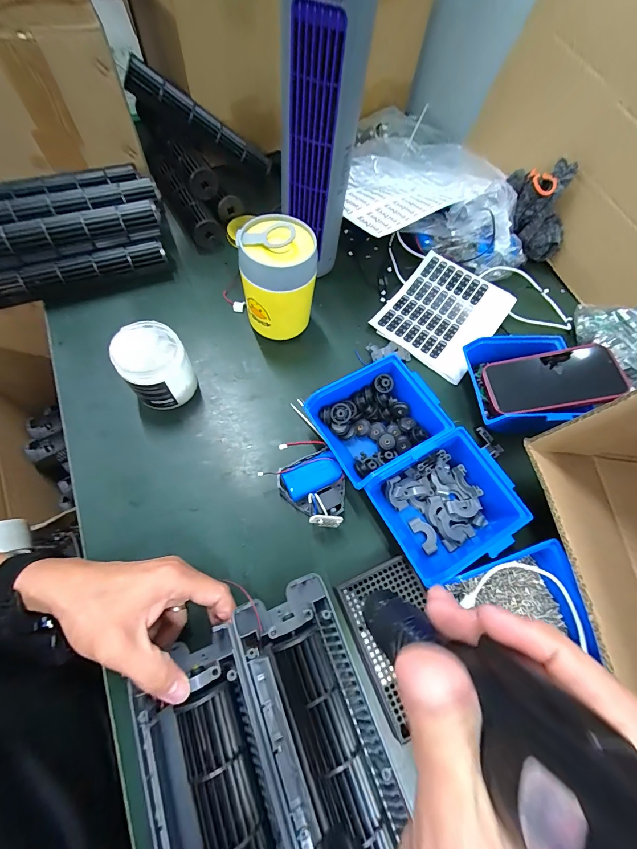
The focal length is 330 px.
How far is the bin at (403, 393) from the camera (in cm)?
39.8
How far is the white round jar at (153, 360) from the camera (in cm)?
39.9
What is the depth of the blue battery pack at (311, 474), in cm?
38.8
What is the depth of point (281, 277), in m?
0.387
